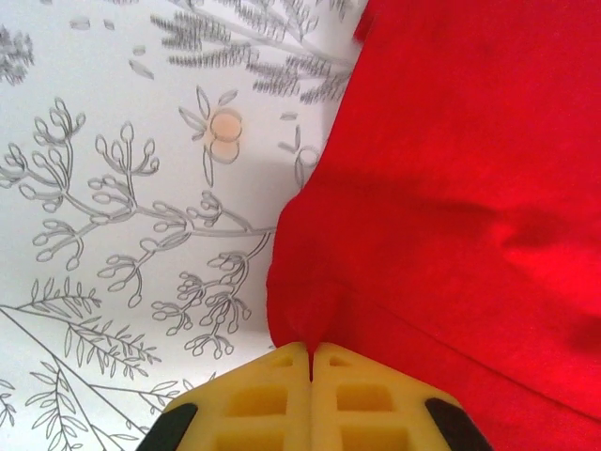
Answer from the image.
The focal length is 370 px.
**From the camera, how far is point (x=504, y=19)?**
12.4 cm

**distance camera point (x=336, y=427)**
5.7 cm

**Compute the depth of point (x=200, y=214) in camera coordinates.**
12.3 cm

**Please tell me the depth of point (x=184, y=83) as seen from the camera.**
12.1 cm

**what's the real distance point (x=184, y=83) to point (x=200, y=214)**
4.4 cm

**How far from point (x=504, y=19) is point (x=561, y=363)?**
12.4 cm

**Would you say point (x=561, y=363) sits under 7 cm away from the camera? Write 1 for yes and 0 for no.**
0

